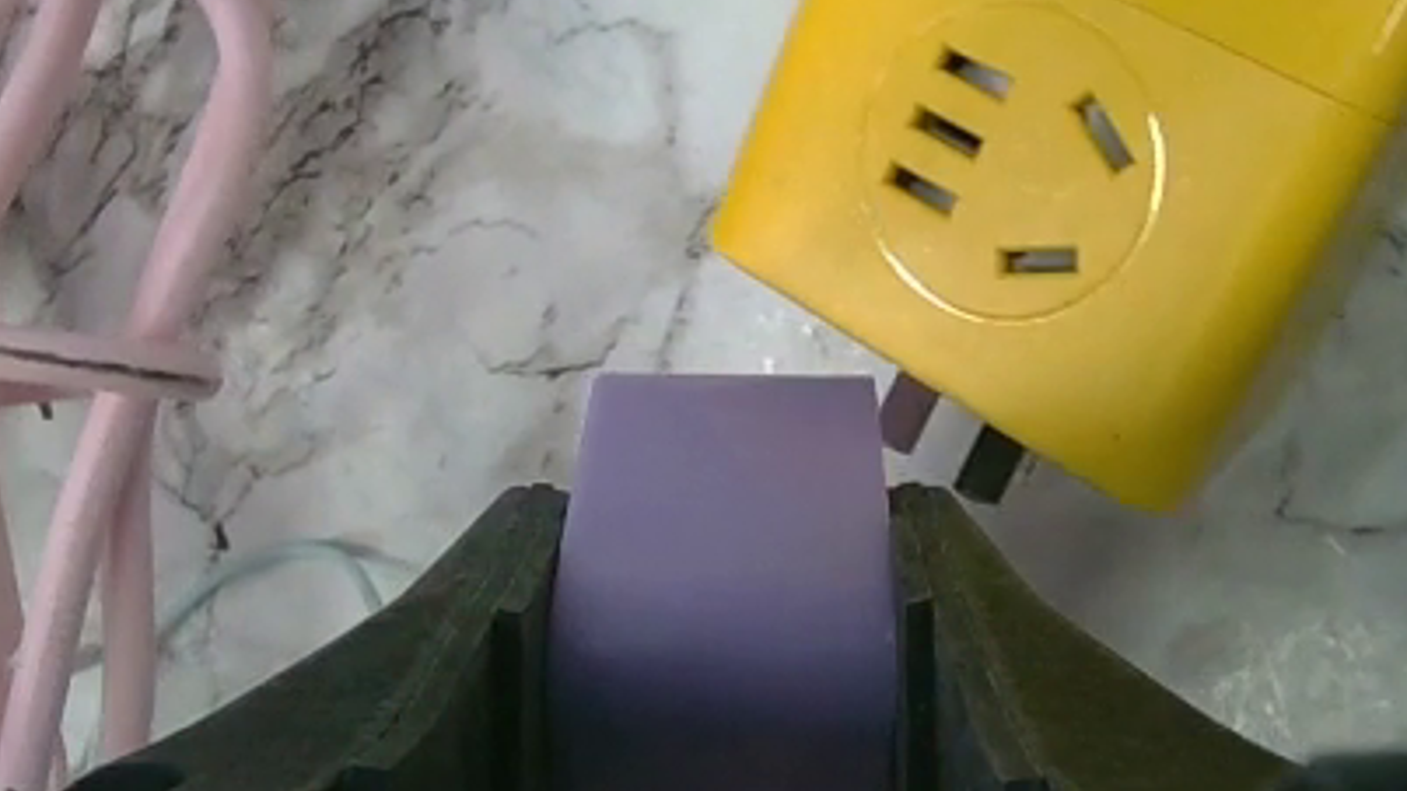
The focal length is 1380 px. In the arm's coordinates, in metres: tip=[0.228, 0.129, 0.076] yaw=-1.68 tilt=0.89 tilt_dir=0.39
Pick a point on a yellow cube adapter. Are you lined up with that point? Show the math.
Yellow cube adapter: at (1107, 57)
Going straight down, the gripper lands at: (974, 428)
Gap right in the picture ≈ 0.039 m
Gap up in the picture ≈ 0.049 m
Picture right, in the arm's axes = (cos(yaw), sin(yaw)) = (cos(-1.68), sin(-1.68)) = (-0.109, -0.994)
Picture up, in the arm's axes = (-sin(yaw), cos(yaw)) = (0.994, -0.109)
Move = gap right × picture right + gap up × picture up = 0.039 × (-0.109, -0.994) + 0.049 × (0.994, -0.109) = (0.044, -0.044) m
Goal = tip + move = (0.228, 0.129) + (0.044, -0.044) = (0.272, 0.085) m
Length of the move = √(0.044² + (-0.044)²) = 0.062 m
Lined up (within 0.02 m)? 0.062 ≥ 0.02, so no
